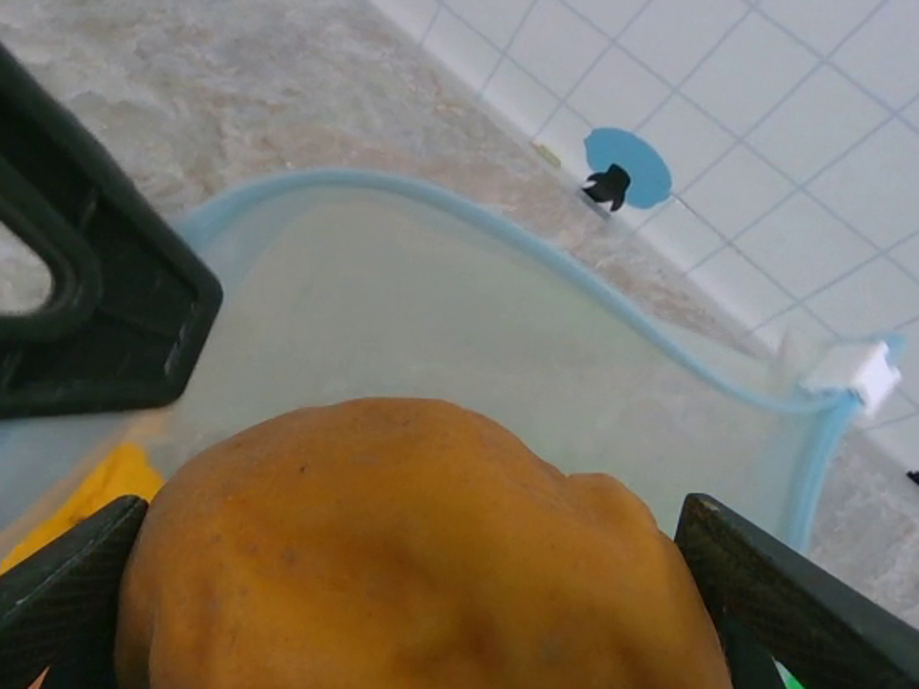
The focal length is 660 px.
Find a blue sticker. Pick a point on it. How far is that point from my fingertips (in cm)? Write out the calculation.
Where the fingertips would meet: at (414, 532), depth ~ 9.5 cm
Blue sticker: at (632, 173), depth ~ 60.0 cm
Forward = object depth - fingertip depth = 60.0 - 9.5 = 50.5 cm
Right of the fingertips ~ 20.9 cm
Down from the fingertips ~ -14.2 cm
Total distance = sqrt(forward**2 + right**2 + down**2) = sqrt(50.5**2 + 20.9**2 + (-14.2)**2) = 56.5 cm
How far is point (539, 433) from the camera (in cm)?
43.3
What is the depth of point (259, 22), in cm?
55.8
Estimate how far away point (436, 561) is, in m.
0.073
